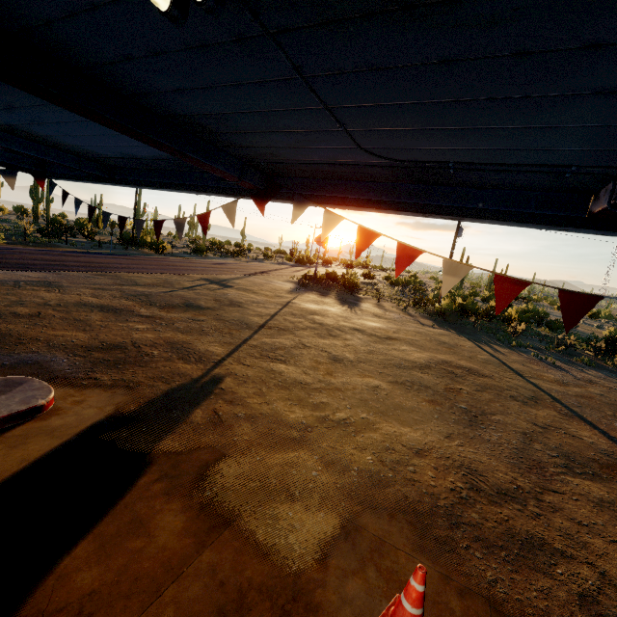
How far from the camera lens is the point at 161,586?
3.05m

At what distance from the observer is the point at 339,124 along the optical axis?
7.07ft

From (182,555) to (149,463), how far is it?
1590 mm

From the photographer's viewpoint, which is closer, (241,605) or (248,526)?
(241,605)

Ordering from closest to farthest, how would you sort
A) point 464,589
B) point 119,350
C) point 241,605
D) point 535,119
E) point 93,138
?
1. point 535,119
2. point 241,605
3. point 464,589
4. point 93,138
5. point 119,350

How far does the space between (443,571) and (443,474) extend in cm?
192

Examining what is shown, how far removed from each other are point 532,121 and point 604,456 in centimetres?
913

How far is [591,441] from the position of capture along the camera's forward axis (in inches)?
309

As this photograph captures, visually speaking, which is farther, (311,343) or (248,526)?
(311,343)

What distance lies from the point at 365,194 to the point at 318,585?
4.29 meters

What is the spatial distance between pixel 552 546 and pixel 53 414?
26.1ft

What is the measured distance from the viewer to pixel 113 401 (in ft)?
19.3

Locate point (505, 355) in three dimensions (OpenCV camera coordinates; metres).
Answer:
(10.04, 2.38, 15.70)

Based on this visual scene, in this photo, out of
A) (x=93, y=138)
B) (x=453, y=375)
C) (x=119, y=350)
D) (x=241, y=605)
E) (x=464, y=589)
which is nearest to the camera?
(x=241, y=605)

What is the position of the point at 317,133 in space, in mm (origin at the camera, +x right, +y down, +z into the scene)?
(72, -1376, 2426)

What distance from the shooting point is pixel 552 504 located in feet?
17.1

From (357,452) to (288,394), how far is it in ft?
7.67

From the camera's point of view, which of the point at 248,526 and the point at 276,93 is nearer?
the point at 276,93

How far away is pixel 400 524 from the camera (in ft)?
13.9

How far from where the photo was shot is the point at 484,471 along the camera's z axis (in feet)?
18.8

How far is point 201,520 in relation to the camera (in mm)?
3789

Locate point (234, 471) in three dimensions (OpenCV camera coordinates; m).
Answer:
(-1.12, 2.48, 4.69)

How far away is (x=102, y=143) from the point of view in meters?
4.00
